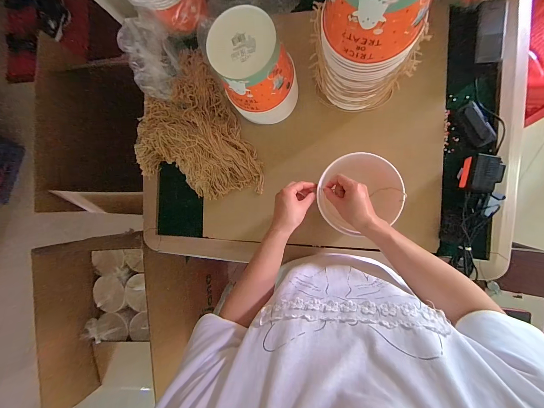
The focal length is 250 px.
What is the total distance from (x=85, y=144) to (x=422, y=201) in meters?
1.53

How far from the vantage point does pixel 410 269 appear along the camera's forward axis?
0.42m

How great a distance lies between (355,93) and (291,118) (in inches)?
7.24

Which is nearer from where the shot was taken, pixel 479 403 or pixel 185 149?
pixel 479 403

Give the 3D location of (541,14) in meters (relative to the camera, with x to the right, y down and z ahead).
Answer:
(0.751, -0.528, 0.701)

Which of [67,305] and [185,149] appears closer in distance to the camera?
[185,149]

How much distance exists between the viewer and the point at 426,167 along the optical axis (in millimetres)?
602

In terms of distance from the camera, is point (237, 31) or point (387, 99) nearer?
point (237, 31)

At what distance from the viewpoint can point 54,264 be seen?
1060 mm

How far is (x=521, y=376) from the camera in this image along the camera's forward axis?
0.772 ft

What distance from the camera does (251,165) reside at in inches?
25.72

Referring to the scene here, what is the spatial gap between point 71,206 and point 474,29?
1.38 meters

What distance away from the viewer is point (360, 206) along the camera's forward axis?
1.504 ft

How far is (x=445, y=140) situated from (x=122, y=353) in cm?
155.3

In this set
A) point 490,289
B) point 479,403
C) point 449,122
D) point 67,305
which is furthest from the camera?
point 67,305

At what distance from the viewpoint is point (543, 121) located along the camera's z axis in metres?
1.19

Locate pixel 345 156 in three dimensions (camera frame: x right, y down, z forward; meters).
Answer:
(0.148, -0.095, 0.507)

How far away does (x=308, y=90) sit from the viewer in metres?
0.64

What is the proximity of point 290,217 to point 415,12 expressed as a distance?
346mm

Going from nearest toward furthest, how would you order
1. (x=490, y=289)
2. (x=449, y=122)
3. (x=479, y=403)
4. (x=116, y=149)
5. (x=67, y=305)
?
(x=479, y=403), (x=449, y=122), (x=490, y=289), (x=67, y=305), (x=116, y=149)

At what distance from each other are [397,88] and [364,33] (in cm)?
29.1

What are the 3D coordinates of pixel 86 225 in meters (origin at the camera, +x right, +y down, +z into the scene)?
(-1.274, 0.150, 1.729)

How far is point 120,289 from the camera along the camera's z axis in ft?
3.71
